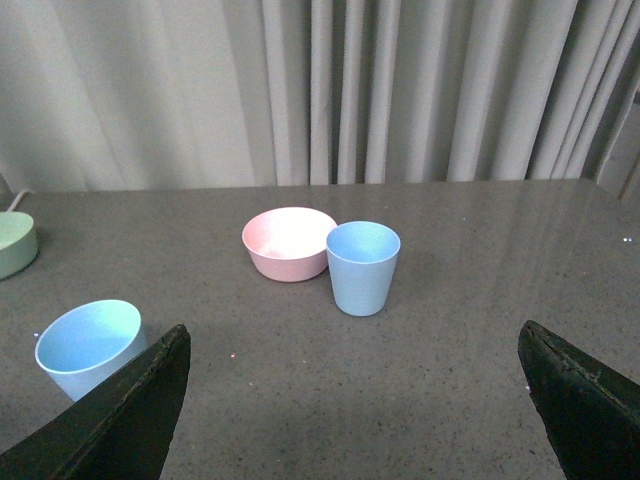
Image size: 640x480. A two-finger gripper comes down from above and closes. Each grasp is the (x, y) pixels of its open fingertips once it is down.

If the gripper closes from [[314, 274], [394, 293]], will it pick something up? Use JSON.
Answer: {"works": true}

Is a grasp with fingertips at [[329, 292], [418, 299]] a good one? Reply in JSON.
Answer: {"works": false, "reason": "slips"}

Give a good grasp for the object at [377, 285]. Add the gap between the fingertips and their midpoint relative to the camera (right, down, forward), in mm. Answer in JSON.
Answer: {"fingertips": [[318, 280], [403, 284]], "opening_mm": 86, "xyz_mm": [41, 39, 407]}

